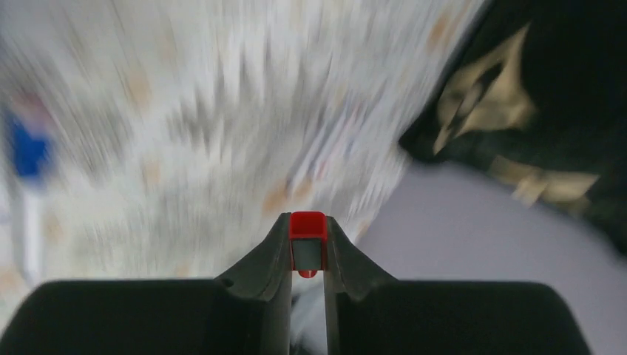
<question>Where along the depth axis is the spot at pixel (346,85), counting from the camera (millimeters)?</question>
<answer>About 298 mm.</answer>
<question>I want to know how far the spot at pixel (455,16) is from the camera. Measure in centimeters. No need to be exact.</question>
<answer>About 37 cm.</answer>
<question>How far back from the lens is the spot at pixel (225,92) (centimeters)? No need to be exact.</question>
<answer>About 21 cm.</answer>
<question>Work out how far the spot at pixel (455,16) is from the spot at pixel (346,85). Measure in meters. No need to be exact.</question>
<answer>About 0.18 m.</answer>
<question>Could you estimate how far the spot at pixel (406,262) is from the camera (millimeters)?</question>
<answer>About 719 mm.</answer>
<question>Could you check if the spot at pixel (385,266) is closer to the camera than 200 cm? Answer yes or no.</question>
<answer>Yes.</answer>
